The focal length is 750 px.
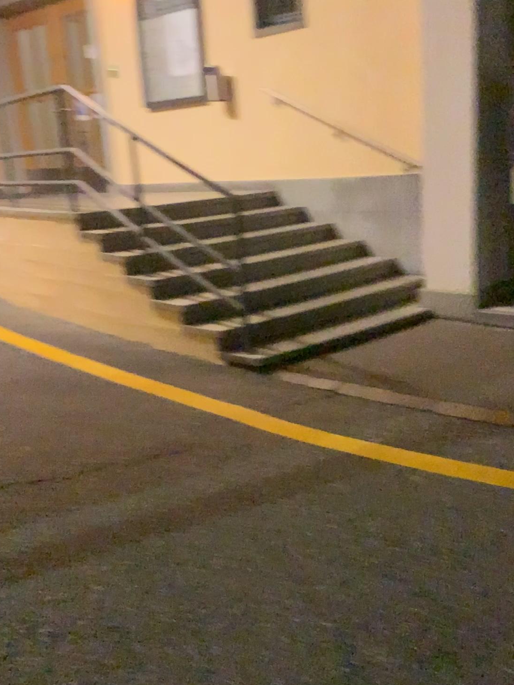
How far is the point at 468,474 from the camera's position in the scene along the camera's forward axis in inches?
125

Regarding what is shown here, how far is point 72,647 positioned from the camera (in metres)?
2.30

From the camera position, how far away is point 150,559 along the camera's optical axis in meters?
2.72

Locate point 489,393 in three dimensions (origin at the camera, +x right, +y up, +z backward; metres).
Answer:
(1.24, -0.27, -3.99)

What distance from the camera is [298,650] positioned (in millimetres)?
2217

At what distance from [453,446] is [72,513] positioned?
170 centimetres

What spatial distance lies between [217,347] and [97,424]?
3.69ft

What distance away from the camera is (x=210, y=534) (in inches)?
112

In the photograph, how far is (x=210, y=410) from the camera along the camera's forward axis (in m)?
4.08

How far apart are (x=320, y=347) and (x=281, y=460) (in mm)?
1498

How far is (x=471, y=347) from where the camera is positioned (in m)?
4.68

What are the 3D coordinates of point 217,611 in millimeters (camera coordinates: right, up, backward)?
(-124, -853, -2413)

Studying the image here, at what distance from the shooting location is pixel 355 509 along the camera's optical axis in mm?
2979

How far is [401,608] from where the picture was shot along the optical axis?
237 cm

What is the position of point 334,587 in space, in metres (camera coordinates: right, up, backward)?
(0.25, -0.80, -2.49)
